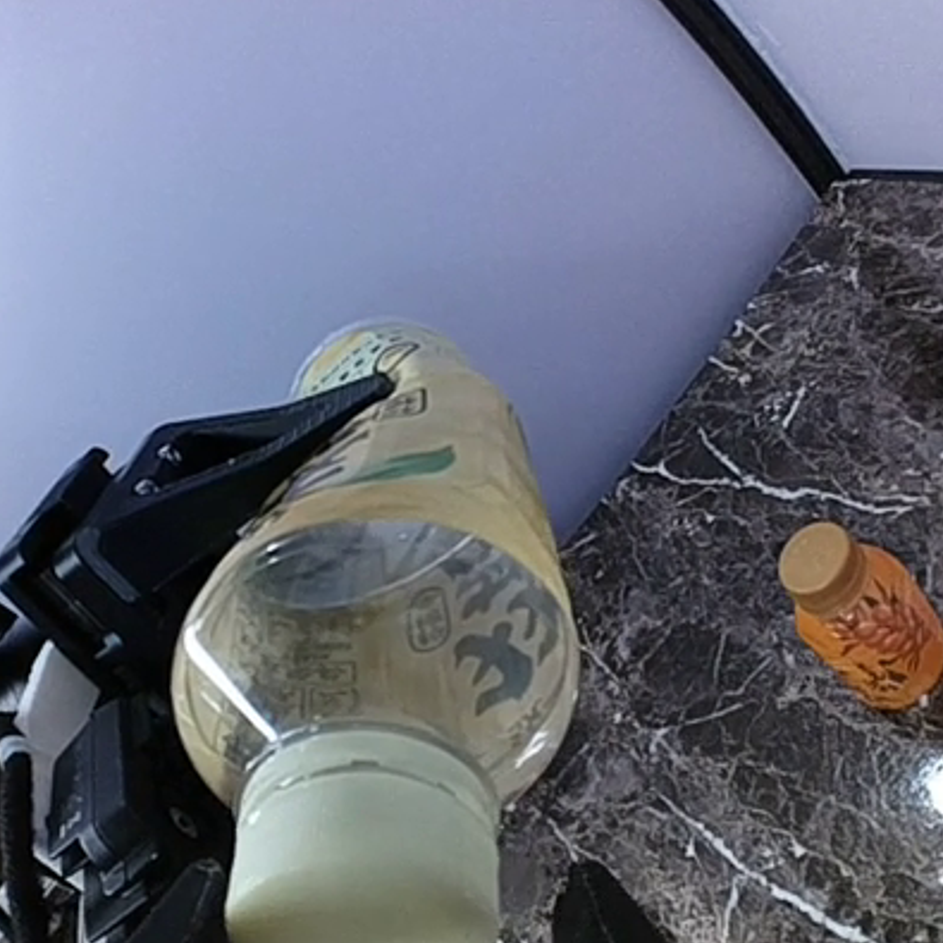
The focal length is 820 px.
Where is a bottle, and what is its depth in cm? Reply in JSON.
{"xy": [378, 652], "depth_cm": 10.5}
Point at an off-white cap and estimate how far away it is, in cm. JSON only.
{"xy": [361, 891], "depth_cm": 7.6}
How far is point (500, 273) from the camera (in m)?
0.664
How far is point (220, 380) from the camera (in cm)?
62.9
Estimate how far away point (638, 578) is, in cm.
60.0
